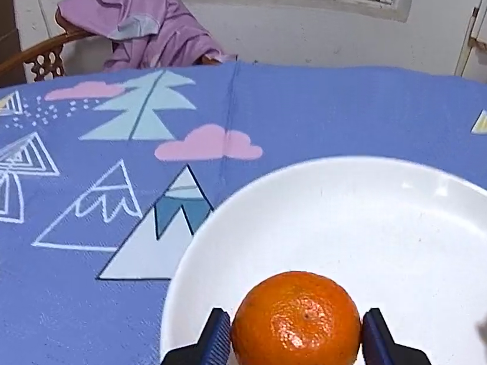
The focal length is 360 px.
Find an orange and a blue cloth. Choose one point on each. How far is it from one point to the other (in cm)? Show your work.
Orange: at (295, 328), depth ≈ 10.8 cm
Blue cloth: at (23, 248), depth ≈ 19.1 cm
Difference in the image plane ≈ 18.0 cm
Depth difference = 19.1 - 10.8 = 8.3 cm
Total distance = √(difference in the image plane² + depth difference²) = √(18.0² + 8.3²) = 19.8 cm
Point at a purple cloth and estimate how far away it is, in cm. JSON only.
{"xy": [147, 22], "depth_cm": 72.7}
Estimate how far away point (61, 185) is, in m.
0.235
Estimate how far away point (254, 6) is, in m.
1.031
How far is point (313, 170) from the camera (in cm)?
22.8
